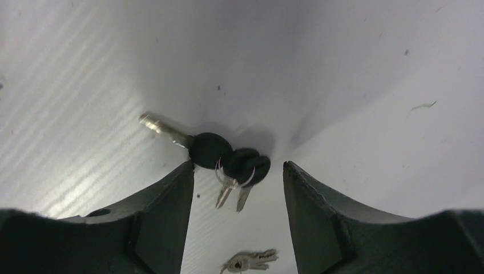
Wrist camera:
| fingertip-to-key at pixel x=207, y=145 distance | 2.2 centimetres |
